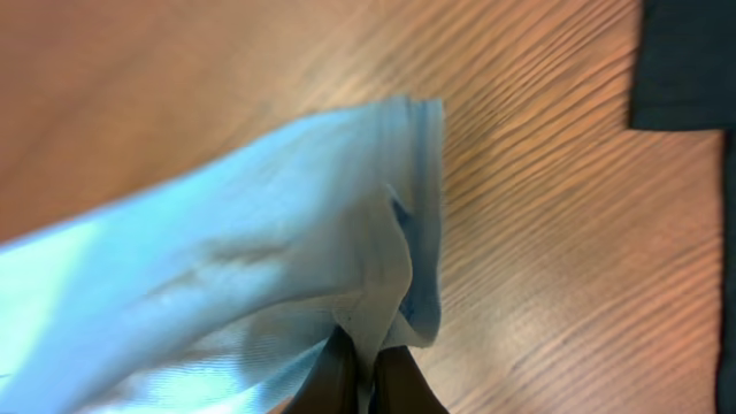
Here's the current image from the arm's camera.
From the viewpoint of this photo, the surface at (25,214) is eleven inches away.
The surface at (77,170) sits eleven inches from the camera.
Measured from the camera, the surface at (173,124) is eleven inches away.
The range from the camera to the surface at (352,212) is eleven inches.
